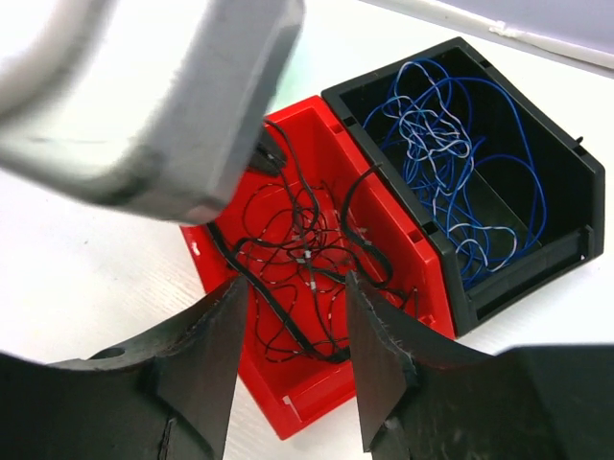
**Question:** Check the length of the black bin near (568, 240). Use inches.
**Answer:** 7.1 in

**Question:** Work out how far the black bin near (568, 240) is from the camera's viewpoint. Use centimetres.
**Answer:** 24.1 cm

